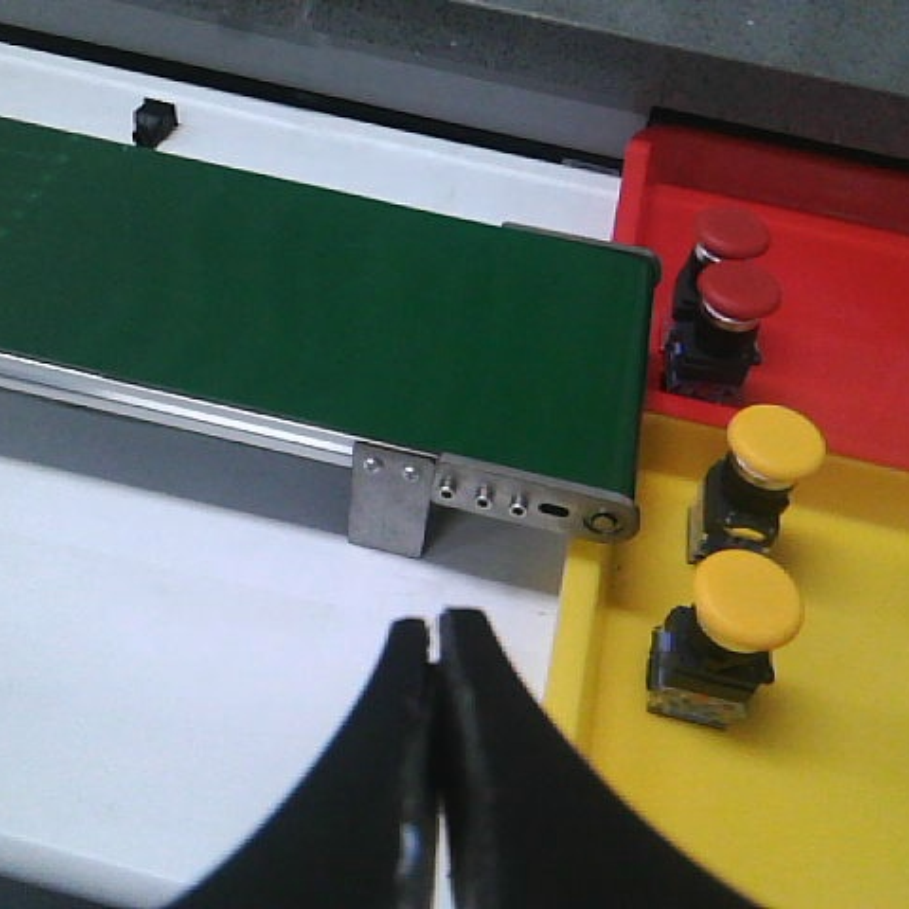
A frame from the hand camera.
Input: Which of the two, the red button at (728,231) or the yellow tray at (875,781), is further from the camera?
Output: The red button sits farther back.
Input: Wider than 2 cm? I mean the red button at (728,231).
Output: Yes.
